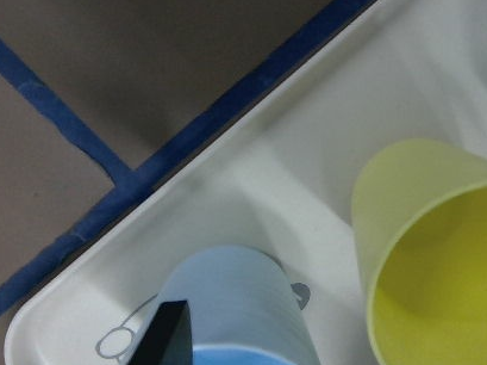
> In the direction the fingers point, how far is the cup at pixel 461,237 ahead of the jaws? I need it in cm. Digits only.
7.5
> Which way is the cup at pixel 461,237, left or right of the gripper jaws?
right
